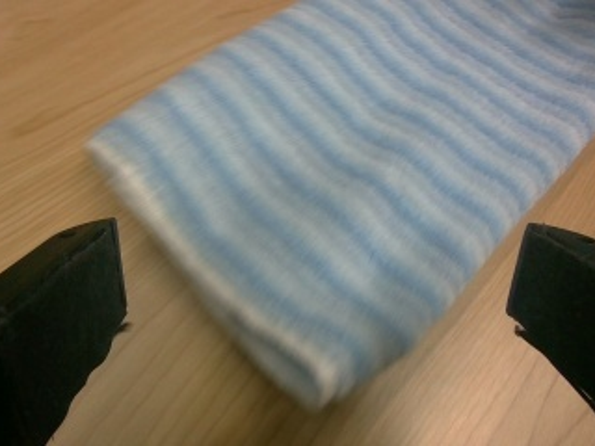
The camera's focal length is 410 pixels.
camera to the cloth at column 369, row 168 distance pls The cloth at column 369, row 168 sits about 16.7 centimeters away.
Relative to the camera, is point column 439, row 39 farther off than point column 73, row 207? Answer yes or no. Yes
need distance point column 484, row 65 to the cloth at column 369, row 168 Around 10.0 centimeters, point to point.
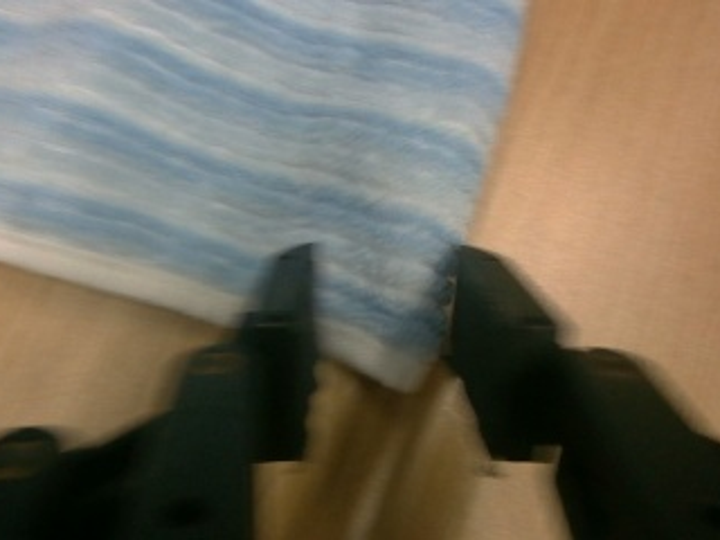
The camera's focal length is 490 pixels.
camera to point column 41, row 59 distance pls Point column 41, row 59 sits about 12.1 centimeters away.
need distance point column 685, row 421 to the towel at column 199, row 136 Around 9.9 centimeters, point to point.
